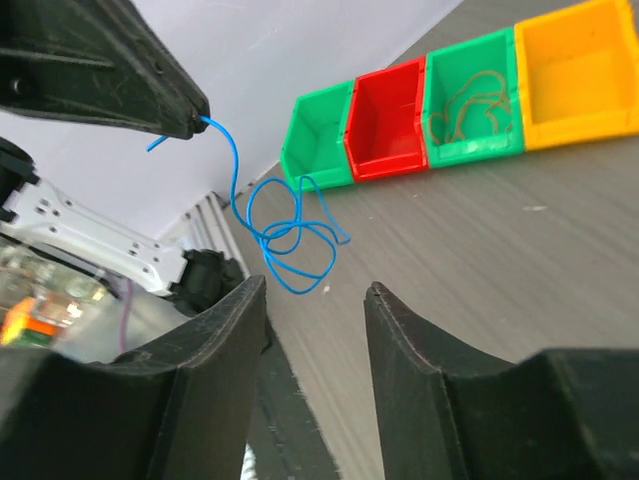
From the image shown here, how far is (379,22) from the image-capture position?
2.530 ft

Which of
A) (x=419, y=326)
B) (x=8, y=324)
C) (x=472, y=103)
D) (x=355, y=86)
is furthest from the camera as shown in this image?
(x=8, y=324)

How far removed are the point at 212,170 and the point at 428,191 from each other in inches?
18.44

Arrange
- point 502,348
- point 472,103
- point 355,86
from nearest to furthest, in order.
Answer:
1. point 502,348
2. point 472,103
3. point 355,86

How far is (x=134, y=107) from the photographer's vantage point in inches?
6.10

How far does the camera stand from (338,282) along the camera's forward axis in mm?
568

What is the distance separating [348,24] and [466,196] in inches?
17.39

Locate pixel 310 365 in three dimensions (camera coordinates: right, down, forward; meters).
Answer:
(-0.015, 0.169, 0.526)

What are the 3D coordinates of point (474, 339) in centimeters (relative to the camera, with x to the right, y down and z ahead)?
(17.2, 11.2, 43.7)

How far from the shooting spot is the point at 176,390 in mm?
61

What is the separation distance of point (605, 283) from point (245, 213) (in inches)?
22.75

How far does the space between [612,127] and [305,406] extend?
1.619 feet

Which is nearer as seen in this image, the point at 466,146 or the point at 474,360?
the point at 474,360

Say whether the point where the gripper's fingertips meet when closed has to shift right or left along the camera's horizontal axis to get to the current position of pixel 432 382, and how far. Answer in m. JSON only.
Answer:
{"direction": "right", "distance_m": 0.021}

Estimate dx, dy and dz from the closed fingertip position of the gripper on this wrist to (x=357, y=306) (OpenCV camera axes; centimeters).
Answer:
(5.3, 7.3, 38.4)

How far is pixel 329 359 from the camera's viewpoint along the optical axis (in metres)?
0.515

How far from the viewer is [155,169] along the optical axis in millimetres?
769

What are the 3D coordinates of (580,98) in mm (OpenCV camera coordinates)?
(344, -187, 512)

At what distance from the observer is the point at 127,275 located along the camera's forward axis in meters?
0.486

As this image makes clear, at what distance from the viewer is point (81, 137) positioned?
2.216ft

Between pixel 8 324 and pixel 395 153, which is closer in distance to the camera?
pixel 395 153

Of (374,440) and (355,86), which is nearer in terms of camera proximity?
(374,440)

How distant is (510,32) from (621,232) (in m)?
0.303

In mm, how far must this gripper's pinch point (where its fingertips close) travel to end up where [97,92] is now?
116

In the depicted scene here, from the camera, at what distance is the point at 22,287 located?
85.3 centimetres

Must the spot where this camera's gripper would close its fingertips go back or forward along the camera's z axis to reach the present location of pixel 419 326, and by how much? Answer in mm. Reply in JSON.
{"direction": "back", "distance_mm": 53}

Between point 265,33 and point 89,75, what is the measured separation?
2.047 feet
